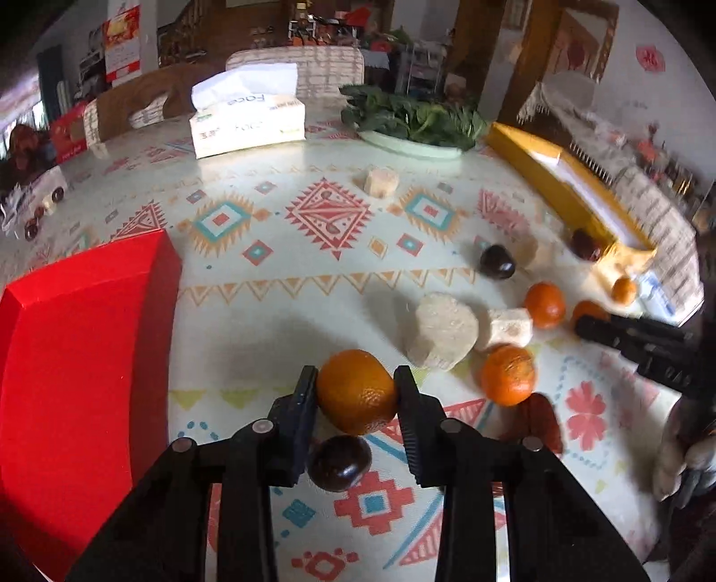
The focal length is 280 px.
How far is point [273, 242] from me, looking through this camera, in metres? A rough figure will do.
0.19
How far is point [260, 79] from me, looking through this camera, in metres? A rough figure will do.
0.24
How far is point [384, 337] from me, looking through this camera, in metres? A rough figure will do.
0.16
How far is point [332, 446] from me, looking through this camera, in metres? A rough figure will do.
0.10
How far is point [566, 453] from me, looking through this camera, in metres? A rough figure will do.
0.12
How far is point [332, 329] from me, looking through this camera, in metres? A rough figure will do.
0.16
